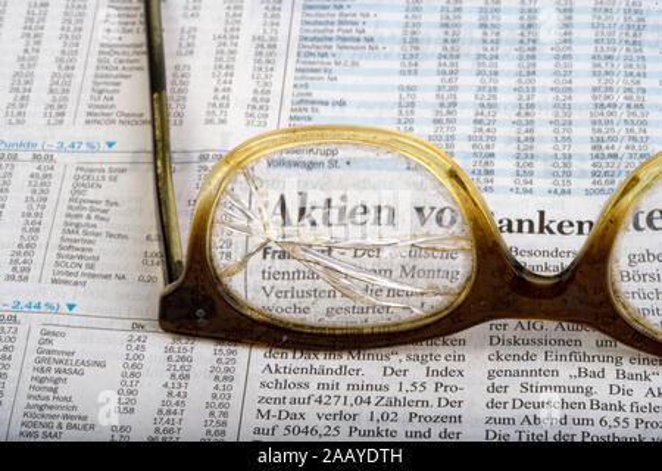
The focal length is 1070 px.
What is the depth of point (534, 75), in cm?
22.3
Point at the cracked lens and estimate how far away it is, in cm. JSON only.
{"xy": [339, 236], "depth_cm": 20.1}
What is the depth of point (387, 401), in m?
0.197
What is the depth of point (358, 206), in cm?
20.1
